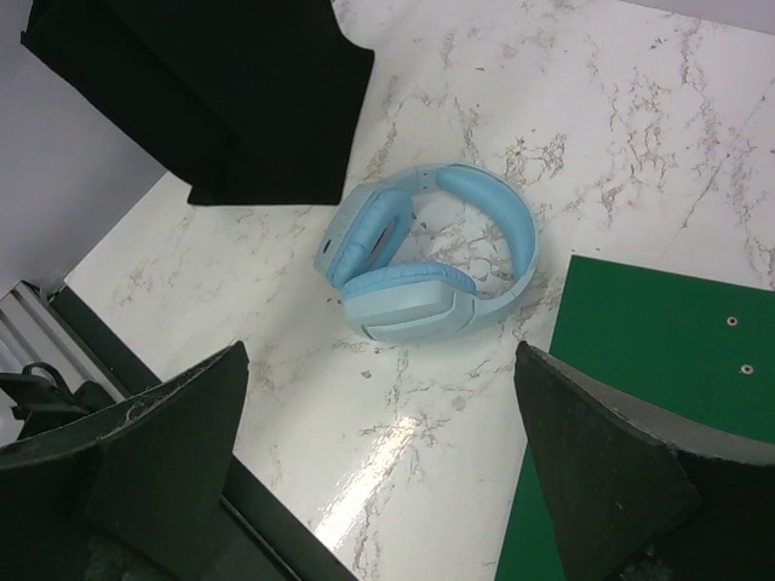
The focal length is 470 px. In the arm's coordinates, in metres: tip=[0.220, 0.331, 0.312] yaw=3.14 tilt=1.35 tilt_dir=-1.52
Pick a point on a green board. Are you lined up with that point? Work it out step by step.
Green board: at (671, 339)
Spot straight below the gripper: (465, 470)
Offset right in the picture ≈ 0.165 m
Offset up in the picture ≈ 0.077 m
Picture right, in the arm's axes = (cos(yaw), sin(yaw)) = (cos(3.14), sin(3.14)) = (-1.000, 0.002)
Picture up, in the arm's axes = (-sin(yaw), cos(yaw)) = (-0.002, -1.000)
Move = offset right × picture right + offset up × picture up = 0.165 × (-1.000, 0.002) + 0.077 × (-0.002, -1.000) = (-0.165, -0.077) m
Goal = tip + move = (0.220, 0.331) + (-0.165, -0.077) = (0.055, 0.254) m
Distance to move = √((-0.165)² + (-0.077)²) = 0.182 m
Lined up (within 0.02 m)? 0.182 ≥ 0.02, so no
